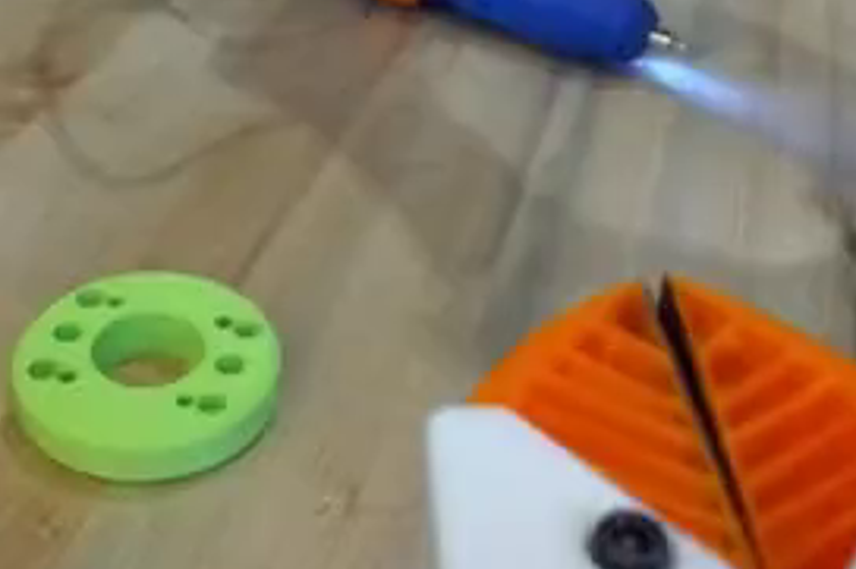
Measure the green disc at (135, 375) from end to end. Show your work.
True size ≈ 8.6 cm
Opposite edges: (11, 375), (278, 375)
Size in the image = 278 − 11 = 267 px
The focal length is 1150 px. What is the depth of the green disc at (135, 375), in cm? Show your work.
Depth = focal length × true size / size in the image = 1150 × 8.6 / 267 = 37.0 cm
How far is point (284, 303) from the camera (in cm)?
43.9
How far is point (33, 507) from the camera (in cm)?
35.3
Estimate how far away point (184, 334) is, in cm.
39.6
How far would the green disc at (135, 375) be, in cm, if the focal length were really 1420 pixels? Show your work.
Depth = focal length × true size / size in the image = 1420 × 8.6 / 267 = 45.7 cm
